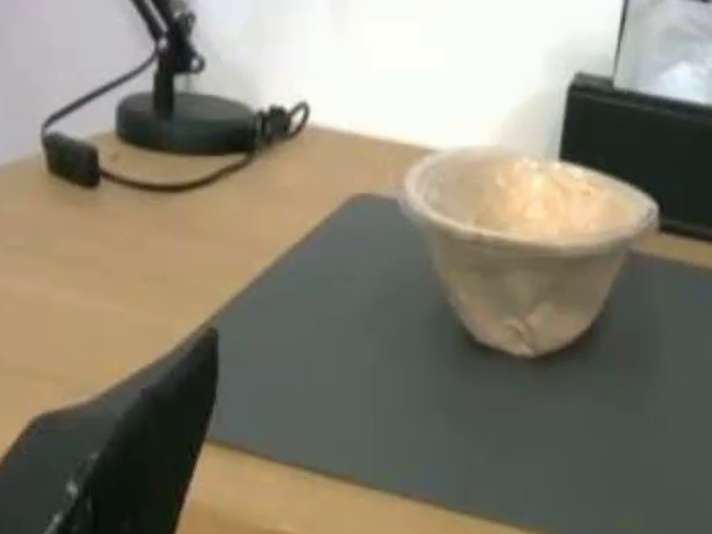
Input: Work out whether the surface at x=637, y=101 or the bowl @ x=525, y=242 is the more distant one. Reply in plain English.
Output: The surface at x=637, y=101, I'd say.
Input: depth check: the surface at x=307, y=282 vs the surface at x=294, y=112, which is farther
Reply in plain English.
Output: That would be the surface at x=294, y=112.
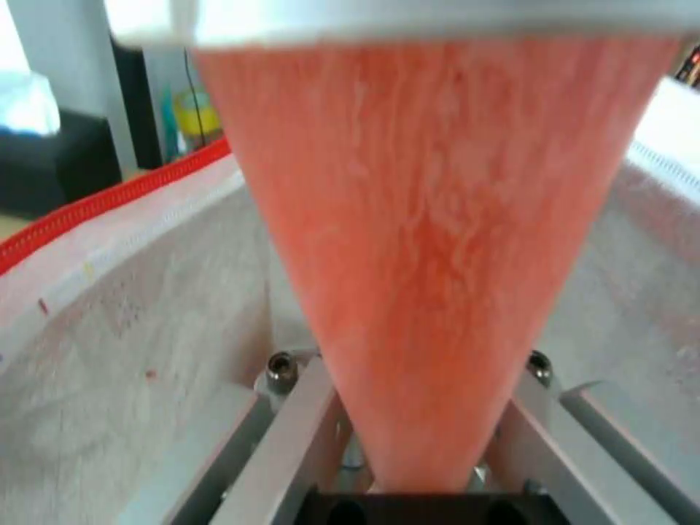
Input: Work out whether the surface at x=75, y=241 or the surface at x=106, y=347 is the more distant one. Reply in plain English.
Output: The surface at x=106, y=347, I'd say.
Input: depth check: the surface at x=119, y=475 vs the surface at x=52, y=362, which is farther
Reply in plain English.
Output: That would be the surface at x=119, y=475.
